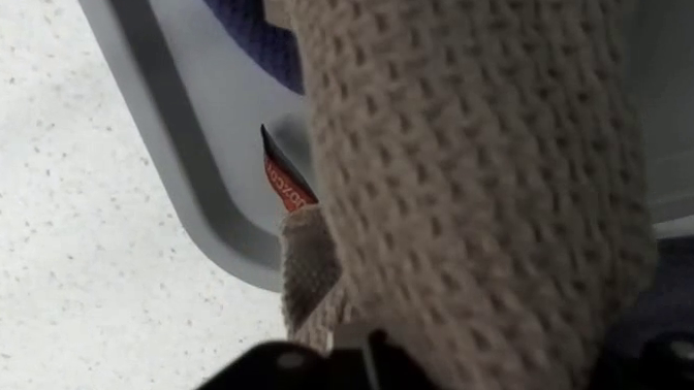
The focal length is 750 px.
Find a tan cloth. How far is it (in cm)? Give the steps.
Position in the image: (478, 248)
Edge pixels: (314, 162), (640, 143)
Size in the image = sqrt((640 - 314)**2 + (162 - 143)**2) = 327 px
True size ~ 5.2 cm
Distance = focal length * true size / size in the image = 750 * 5.2 / 327 = 11.9 cm
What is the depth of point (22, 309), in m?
0.375
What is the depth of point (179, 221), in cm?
34.3
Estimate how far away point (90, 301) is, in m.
0.370
